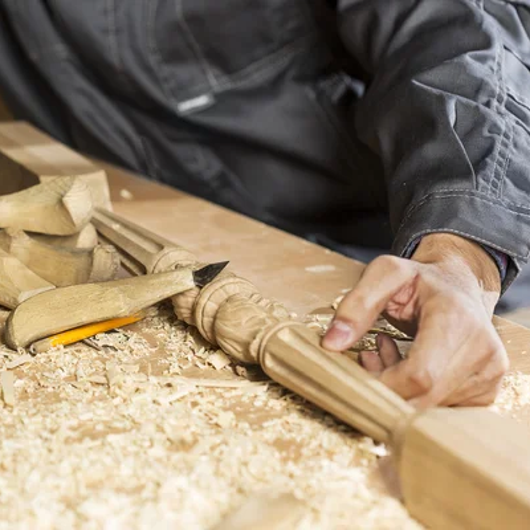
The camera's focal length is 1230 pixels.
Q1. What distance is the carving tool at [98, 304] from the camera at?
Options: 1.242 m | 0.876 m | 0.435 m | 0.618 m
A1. 0.876 m

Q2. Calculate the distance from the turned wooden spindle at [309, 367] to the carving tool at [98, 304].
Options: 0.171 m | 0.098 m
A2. 0.171 m

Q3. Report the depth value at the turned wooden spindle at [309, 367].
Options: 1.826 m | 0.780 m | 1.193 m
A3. 0.780 m

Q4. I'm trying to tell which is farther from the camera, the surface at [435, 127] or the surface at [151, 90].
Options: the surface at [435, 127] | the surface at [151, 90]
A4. the surface at [151, 90]

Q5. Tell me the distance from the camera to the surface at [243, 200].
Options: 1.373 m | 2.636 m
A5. 1.373 m

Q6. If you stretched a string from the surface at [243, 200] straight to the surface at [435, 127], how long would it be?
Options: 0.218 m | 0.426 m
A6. 0.426 m

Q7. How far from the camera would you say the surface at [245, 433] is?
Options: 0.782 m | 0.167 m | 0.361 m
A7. 0.782 m

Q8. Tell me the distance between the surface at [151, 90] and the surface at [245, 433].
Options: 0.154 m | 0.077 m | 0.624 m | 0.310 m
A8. 0.624 m

